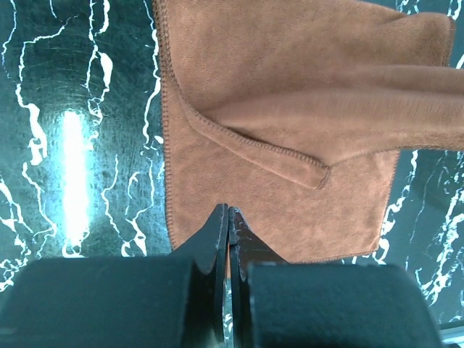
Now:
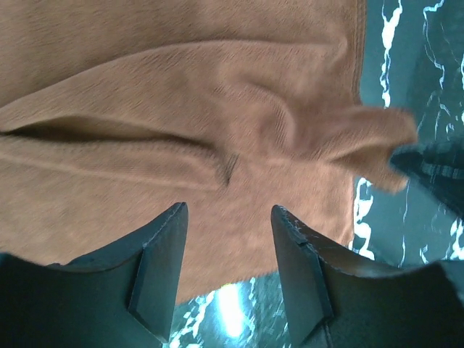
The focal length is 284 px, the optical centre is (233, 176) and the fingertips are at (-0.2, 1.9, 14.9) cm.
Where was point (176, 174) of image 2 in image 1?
[295, 174]
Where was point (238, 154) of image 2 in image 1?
[329, 169]
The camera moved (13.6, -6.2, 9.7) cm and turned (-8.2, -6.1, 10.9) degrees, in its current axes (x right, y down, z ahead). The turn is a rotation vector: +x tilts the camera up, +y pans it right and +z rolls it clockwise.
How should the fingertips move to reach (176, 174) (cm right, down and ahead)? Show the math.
Match in image 1: (295, 174)
Lens distortion: small
Corrected for the turn = (295, 174) rotated by (8.2, 6.1, -10.9) degrees = (323, 117)
Parallax in x = 323 - 176 = 147 px
Pixels from centre = 323 - 233 = 90 px
Depth = (focal length * move right - pixels from centre * move ahead) / parallax = (284 * 13.6 - 90 * 9.7) / 147 = (3862.4 - 873) / 147 = 2989.4 / 147 = 20.3 cm
Right of the camera = (x - centre x) * depth / focal length = (176 - 233) * 20.3 / 284 = -4.1 cm
Down from the camera = (y - centre y) * depth / focal length = (174 - 176) * 20.3 / 284 = -0.1 cm
Offset = (right, down, depth) - fingertips = (-4.1, -0.1, 20.3) - (-0.2, 1.9, 14.9) = (-3.9, -2.0, 5.4) cm
Would closing now pinch that exact spot? no
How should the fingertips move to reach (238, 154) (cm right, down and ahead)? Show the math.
Match in image 1: (329, 169)
Lens distortion: small
Corrected for the turn = (329, 169) rotated by (8.2, 6.1, -10.9) degrees = (359, 105)
Parallax in x = 359 - 238 = 121 px
Pixels from centre = 359 - 233 = 126 px
Depth = (focal length * move right - pixels from centre * move ahead) / parallax = (284 * 13.6 - 126 * 9.7) / 121 = (3862.4 - 1222.2) / 121 = 2640.2 / 121 = 21.8 cm
Right of the camera = (x - centre x) * depth / focal length = (238 - 233) * 21.8 / 284 = 0.4 cm
Down from the camera = (y - centre y) * depth / focal length = (154 - 176) * 21.8 / 284 = -1.7 cm
Offset = (right, down, depth) - fingertips = (0.4, -1.7, 21.8) - (-0.2, 1.9, 14.9) = (0.6, -3.6, 6.9) cm
Would closing now pinch that exact spot? no
